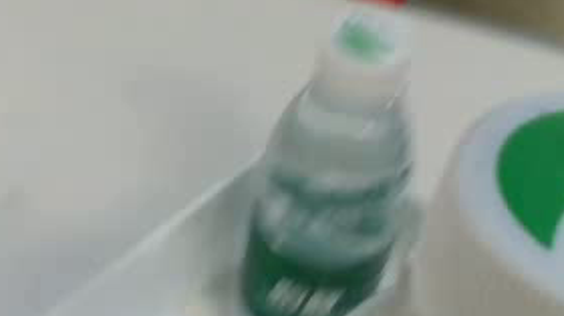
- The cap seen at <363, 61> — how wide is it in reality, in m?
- ~0.031 m
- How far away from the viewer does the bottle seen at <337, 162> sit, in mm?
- ~442 mm
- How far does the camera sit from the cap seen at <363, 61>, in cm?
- ~41.8 cm
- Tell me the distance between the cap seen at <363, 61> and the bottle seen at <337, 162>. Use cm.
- ~4.1 cm
